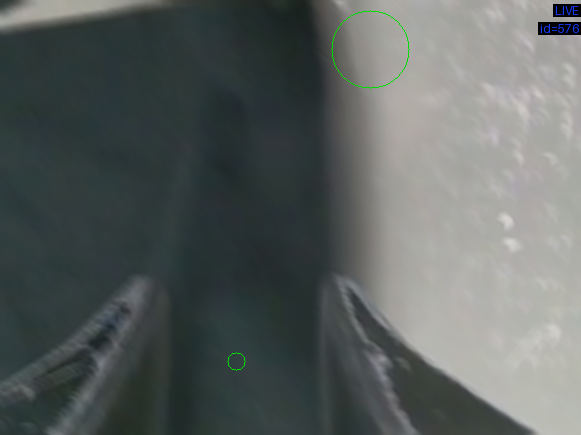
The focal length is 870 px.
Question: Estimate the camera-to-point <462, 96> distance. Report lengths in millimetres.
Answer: 166

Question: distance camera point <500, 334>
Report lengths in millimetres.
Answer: 183

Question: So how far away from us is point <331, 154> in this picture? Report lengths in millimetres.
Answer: 171

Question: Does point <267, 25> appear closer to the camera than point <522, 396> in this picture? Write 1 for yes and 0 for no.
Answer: 1

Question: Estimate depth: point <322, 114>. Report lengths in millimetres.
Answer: 168

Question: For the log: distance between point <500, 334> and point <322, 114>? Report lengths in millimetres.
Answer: 60

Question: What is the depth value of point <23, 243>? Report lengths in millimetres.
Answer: 182

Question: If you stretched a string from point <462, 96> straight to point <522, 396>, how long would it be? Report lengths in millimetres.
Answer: 66

